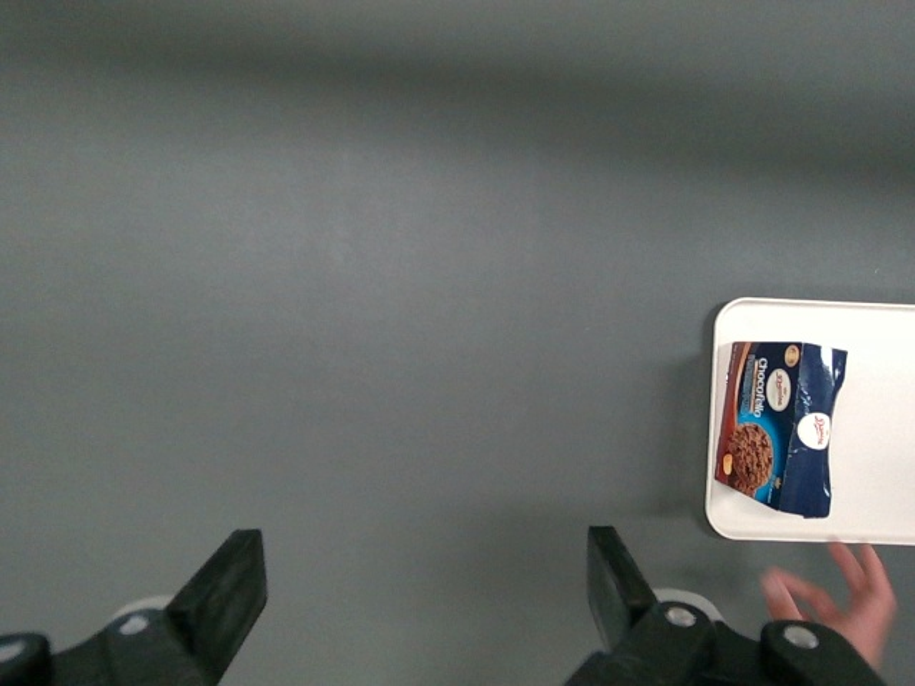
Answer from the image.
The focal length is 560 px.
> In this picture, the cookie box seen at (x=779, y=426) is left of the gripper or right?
right
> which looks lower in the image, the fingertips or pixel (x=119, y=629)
pixel (x=119, y=629)
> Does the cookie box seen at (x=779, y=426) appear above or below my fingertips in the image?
above
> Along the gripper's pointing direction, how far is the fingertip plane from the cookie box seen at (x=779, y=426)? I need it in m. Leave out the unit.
0.320
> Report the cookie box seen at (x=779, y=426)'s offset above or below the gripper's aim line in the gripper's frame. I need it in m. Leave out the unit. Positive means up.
-0.070
